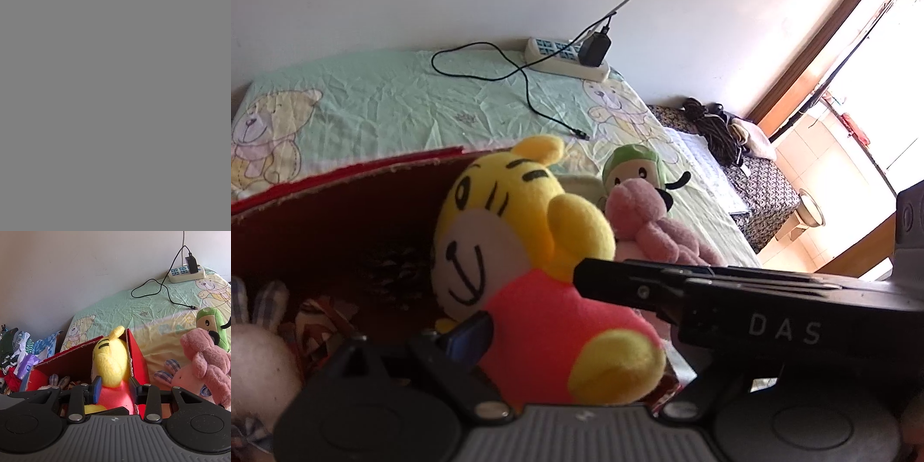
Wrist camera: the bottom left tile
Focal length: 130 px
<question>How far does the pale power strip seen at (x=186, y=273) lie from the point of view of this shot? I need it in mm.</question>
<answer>Approx. 432mm.</answer>
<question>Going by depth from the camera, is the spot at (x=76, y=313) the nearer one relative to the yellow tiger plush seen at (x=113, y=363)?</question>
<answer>No.</answer>
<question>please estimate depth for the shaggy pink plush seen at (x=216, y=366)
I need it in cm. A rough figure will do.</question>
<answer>Approx. 16cm.</answer>
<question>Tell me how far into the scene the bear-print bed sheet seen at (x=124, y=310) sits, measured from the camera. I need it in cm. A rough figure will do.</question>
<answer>Approx. 51cm.</answer>
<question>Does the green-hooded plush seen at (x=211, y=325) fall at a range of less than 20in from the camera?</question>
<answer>Yes.</answer>
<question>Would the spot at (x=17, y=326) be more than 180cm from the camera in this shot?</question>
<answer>No.</answer>
